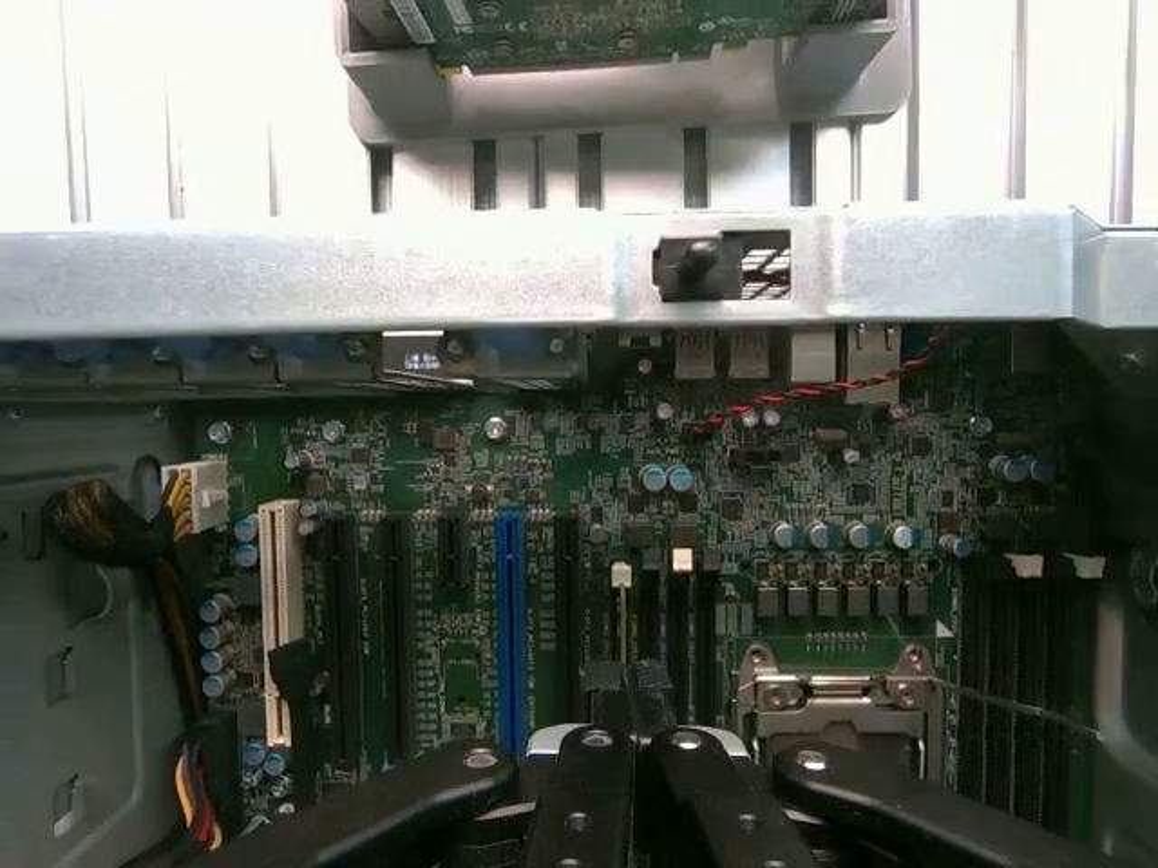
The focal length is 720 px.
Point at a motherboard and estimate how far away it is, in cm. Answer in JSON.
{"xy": [842, 570], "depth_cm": 25.1}
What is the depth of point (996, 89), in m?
0.261
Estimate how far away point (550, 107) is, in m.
0.261
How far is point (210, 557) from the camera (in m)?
0.259
